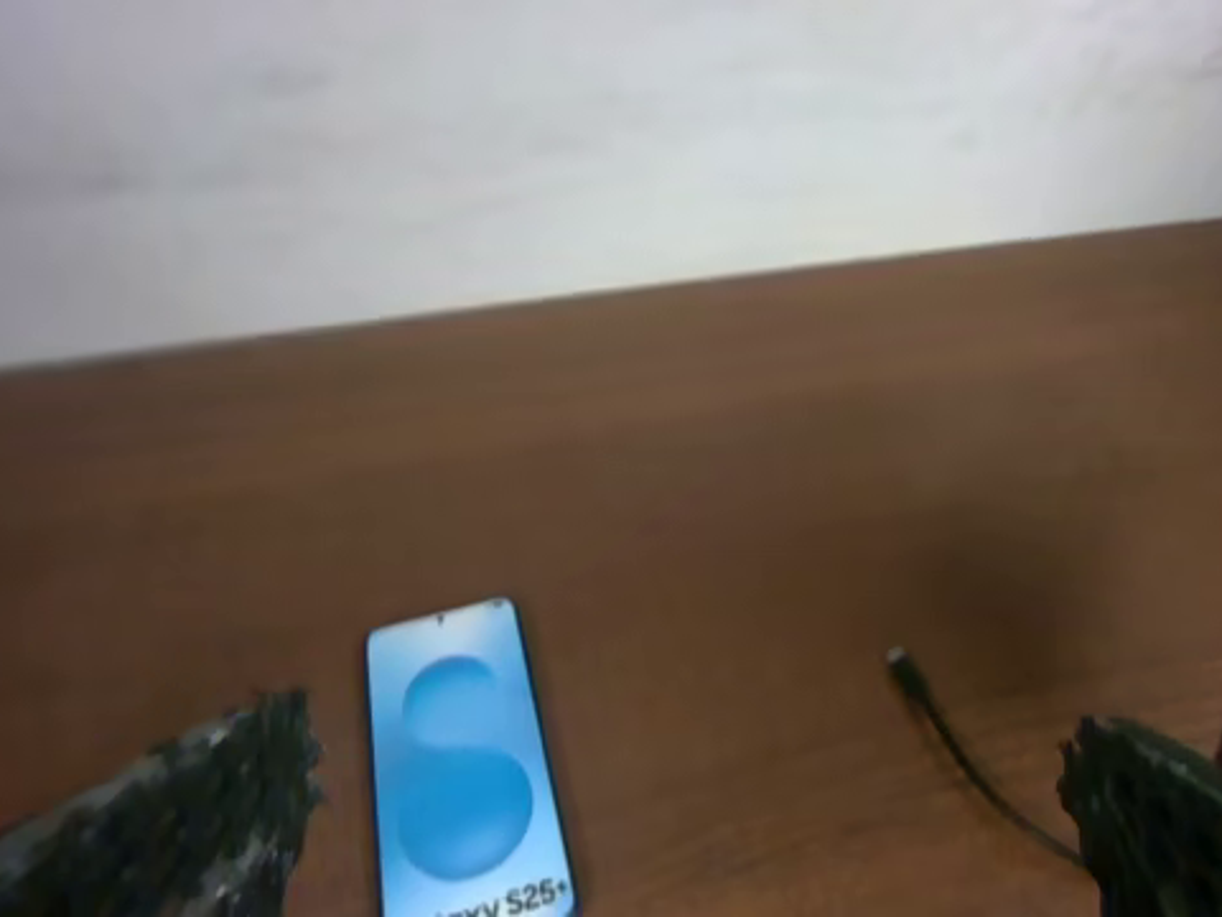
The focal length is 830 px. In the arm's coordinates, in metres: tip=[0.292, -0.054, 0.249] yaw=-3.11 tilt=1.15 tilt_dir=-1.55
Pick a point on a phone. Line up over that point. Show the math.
Phone: at (469, 831)
Going straight down, the gripper lands: below the image
Gap right in the image ~ -0.090 m
Gap up in the image ~ 0.064 m
Image right, in the arm's axes = (cos(yaw), sin(yaw)) = (cos(-3.11), sin(-3.11)) = (-1.000, -0.032)
Image up, in the arm's axes = (-sin(yaw), cos(yaw)) = (0.032, -1.000)
Move = gap right * image right + gap up * image up = -0.090 * (-1.000, -0.032) + 0.064 * (0.032, -1.000) = (0.092, -0.061) m
New position = tip + move = (0.292, -0.054) + (0.092, -0.061) = (0.384, -0.115) m
Distance to move = sqrt(0.092**2 + (-0.061)**2) = 0.110 m
Lined up before the move (within 0.02 m)? 0.110 >= 0.02, so no
